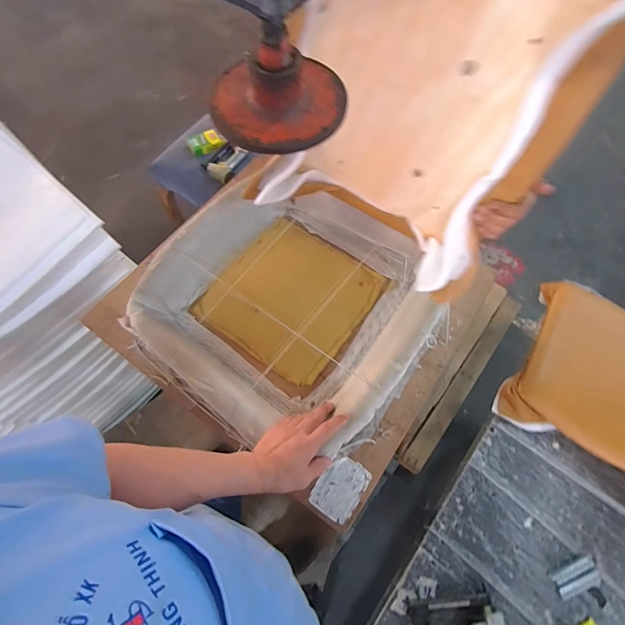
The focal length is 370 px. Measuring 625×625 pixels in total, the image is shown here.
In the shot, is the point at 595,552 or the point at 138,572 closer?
the point at 138,572

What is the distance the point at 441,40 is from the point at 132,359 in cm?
74.6

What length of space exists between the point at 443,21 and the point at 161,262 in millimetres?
612

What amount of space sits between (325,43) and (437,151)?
231 mm

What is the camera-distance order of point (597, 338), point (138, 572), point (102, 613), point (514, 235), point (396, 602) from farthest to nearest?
point (514, 235) → point (597, 338) → point (396, 602) → point (138, 572) → point (102, 613)

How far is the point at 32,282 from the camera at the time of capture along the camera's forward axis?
860 mm

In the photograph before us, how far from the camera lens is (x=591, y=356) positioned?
102.3cm

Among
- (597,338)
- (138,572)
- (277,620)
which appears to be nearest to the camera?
(138,572)

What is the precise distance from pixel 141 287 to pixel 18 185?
1.795 feet

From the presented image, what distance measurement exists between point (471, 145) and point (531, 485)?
82.3cm

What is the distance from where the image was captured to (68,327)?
40.59 inches

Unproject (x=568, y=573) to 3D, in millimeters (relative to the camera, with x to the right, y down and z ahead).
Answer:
(578, 588, 840)

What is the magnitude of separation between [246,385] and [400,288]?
0.388 metres

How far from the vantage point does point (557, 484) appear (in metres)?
0.915

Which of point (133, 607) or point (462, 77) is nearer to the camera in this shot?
point (133, 607)

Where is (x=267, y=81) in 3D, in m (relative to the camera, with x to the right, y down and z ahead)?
(-0.043, -0.221, 0.357)

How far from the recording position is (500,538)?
2.870ft

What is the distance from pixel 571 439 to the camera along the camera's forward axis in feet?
3.178

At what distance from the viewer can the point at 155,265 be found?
0.756m

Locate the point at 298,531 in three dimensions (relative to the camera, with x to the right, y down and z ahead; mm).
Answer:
(-45, 729, 1236)

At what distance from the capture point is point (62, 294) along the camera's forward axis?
91.9 cm

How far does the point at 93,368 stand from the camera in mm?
1207
